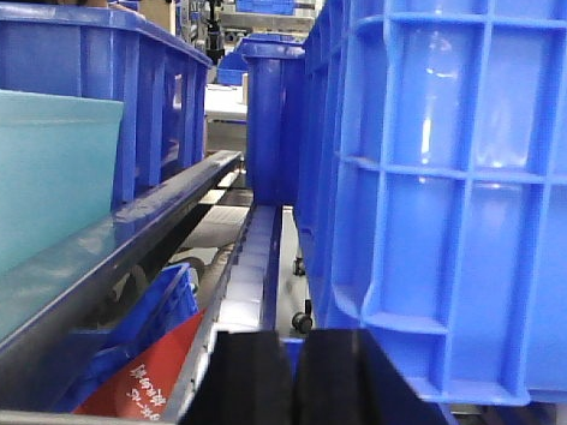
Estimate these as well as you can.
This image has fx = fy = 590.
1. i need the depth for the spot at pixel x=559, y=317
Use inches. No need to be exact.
9 in
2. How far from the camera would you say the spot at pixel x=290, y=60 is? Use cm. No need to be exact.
61 cm
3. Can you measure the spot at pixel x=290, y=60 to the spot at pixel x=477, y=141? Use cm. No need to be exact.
44 cm
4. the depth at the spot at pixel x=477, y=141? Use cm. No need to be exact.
20 cm
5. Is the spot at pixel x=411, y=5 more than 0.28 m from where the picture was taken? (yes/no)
no
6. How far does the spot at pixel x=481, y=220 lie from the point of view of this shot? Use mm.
204 mm
